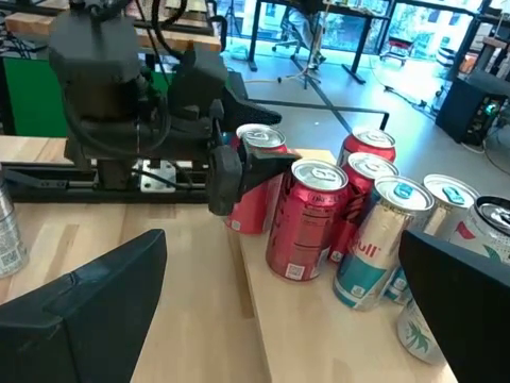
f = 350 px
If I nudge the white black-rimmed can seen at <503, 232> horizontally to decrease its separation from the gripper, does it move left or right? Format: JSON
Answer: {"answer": "left"}
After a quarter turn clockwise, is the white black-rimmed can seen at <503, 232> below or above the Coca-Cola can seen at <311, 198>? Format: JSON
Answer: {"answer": "below"}
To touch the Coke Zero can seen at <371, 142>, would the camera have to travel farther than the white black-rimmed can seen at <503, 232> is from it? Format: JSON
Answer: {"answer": "yes"}
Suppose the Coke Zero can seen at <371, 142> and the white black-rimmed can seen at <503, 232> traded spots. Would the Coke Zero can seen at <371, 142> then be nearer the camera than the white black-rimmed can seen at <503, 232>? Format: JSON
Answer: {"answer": "yes"}
